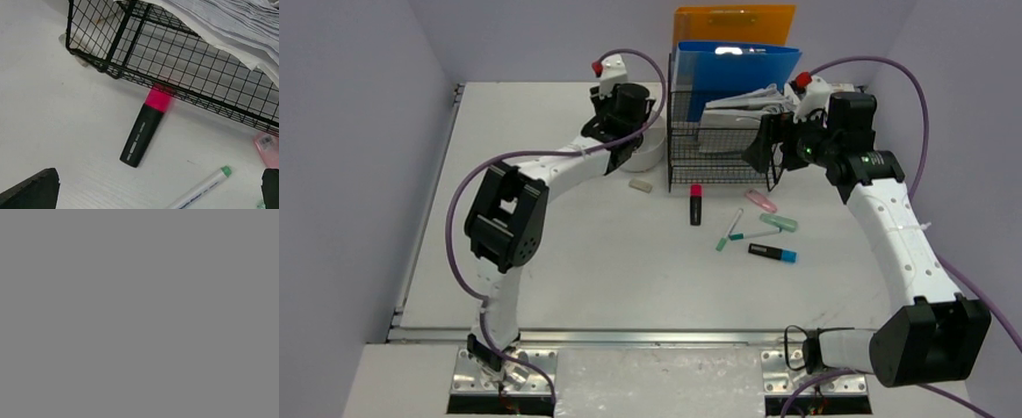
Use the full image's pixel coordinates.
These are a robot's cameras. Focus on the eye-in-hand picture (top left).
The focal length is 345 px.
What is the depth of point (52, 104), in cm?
45.2
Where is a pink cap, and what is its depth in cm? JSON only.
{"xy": [157, 100], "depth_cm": 39.8}
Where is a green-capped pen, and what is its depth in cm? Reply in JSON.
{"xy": [185, 201], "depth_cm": 37.7}
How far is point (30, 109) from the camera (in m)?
0.461
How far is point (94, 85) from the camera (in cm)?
43.9
